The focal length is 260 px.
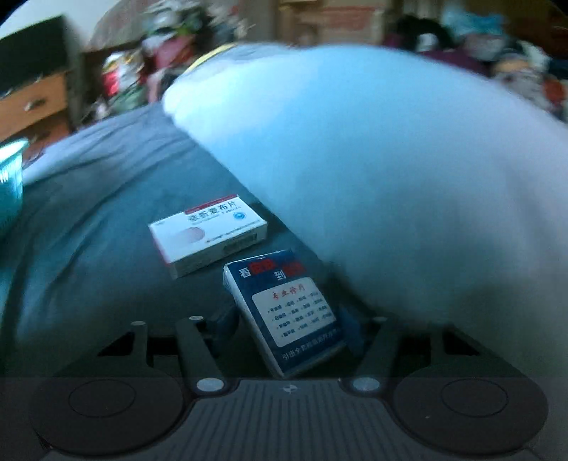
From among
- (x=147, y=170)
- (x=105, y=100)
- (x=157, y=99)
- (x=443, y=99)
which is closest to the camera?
(x=443, y=99)

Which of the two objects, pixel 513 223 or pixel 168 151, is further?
pixel 168 151

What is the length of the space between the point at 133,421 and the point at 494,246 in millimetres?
183

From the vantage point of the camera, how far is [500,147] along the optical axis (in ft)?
0.438

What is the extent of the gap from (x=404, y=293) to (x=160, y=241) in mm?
190

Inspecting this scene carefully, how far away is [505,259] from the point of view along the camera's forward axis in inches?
4.76

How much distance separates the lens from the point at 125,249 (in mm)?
217

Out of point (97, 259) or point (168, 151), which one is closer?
point (97, 259)

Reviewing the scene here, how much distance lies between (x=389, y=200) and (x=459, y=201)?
52 mm

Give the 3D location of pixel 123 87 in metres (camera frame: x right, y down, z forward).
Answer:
(-1.020, -0.938, 1.177)

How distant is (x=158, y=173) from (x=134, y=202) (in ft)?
0.250

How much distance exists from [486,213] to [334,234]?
4.80 inches

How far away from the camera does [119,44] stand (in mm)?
1162

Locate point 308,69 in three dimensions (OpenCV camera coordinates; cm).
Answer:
(2.0, -20.1, 26.4)

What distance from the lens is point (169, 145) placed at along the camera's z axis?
43.5 centimetres

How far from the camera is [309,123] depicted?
9.52 inches

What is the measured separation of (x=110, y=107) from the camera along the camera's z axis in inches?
45.61

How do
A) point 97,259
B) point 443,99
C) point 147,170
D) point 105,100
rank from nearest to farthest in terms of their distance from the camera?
point 443,99
point 97,259
point 147,170
point 105,100

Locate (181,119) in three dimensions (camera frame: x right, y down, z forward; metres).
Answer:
(-0.245, -0.273, 0.514)

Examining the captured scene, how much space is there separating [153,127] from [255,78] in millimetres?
372

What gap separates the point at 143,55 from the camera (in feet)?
3.966

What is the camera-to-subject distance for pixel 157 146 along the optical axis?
0.432 m

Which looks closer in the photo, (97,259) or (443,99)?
(443,99)
